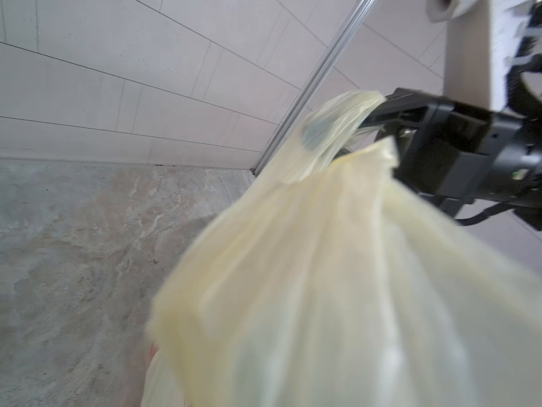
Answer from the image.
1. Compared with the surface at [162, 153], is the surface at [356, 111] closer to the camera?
Yes
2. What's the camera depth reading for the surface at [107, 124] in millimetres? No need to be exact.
475 mm
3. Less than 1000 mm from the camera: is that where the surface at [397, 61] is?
Yes
